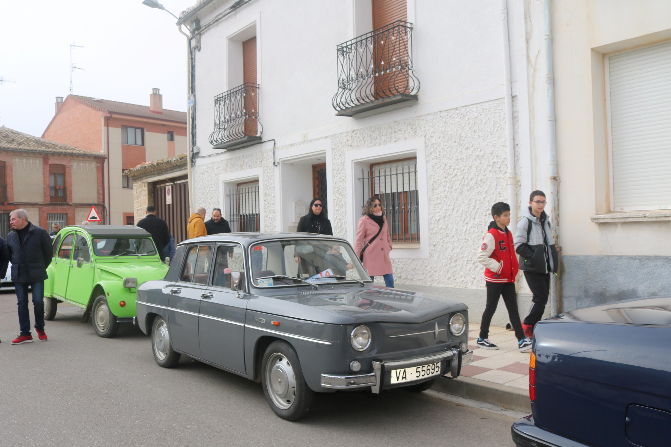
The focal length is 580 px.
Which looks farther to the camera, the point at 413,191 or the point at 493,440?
the point at 413,191

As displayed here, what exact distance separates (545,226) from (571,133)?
4.76 feet

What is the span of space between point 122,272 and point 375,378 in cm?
568

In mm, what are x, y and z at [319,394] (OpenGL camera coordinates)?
(-149, -1577, -5348)

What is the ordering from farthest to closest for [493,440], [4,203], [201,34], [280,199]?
[4,203] > [201,34] > [280,199] > [493,440]

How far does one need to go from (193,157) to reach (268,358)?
444 inches

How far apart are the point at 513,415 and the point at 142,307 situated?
4341 mm

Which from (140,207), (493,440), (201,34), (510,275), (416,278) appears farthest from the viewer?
(140,207)

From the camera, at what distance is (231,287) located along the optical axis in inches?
213

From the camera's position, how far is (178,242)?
17926 millimetres

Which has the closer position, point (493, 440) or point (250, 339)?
point (493, 440)

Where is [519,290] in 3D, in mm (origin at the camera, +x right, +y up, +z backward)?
(2466, -903, -7799)

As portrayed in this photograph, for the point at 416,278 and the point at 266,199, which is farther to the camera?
the point at 266,199

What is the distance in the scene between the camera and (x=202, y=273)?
603 cm

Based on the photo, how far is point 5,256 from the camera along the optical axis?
823 centimetres

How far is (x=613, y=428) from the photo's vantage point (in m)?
2.40

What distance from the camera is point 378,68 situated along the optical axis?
990 centimetres

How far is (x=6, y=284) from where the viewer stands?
50.5ft

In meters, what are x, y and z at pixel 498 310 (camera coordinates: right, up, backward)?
(2.28, -1.22, -8.14)

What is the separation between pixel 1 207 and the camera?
1444 inches

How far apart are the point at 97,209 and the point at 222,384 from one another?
37.7 metres

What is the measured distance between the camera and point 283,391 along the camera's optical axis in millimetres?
4674

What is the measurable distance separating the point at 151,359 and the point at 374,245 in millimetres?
3444
